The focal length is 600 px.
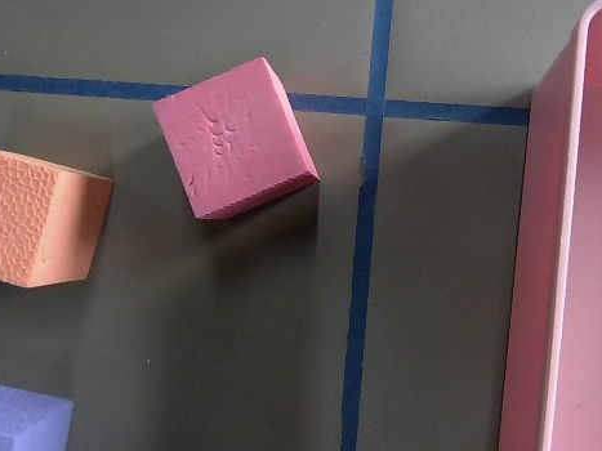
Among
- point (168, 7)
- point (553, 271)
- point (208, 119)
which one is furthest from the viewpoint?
point (168, 7)

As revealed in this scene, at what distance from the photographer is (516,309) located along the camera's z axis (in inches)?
12.30

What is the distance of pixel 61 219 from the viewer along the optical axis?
0.31 meters

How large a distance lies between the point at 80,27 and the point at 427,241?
0.790 ft

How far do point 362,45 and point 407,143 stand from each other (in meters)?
0.06

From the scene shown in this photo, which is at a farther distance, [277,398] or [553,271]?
[277,398]

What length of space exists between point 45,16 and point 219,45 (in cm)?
10.8

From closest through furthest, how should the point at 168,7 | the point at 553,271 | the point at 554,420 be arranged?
the point at 553,271
the point at 554,420
the point at 168,7

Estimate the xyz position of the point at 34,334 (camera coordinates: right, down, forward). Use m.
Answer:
(-0.157, 0.064, 0.365)

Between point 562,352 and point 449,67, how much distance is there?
0.562 ft

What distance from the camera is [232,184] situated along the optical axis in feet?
0.95

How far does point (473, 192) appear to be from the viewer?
332mm

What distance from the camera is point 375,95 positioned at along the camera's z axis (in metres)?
0.34

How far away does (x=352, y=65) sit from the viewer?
0.34 m

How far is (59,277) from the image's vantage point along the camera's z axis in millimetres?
328

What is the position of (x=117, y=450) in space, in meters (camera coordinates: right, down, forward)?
(-0.106, 0.131, 0.359)

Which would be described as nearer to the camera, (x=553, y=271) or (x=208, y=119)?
(x=553, y=271)

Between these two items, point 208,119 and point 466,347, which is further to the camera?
point 466,347

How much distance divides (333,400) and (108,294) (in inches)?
5.68

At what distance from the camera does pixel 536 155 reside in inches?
11.55

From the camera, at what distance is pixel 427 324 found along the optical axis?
0.34 m

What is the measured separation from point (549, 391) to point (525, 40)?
0.649ft

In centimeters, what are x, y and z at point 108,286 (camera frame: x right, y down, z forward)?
(-11.2, 3.6, 35.9)
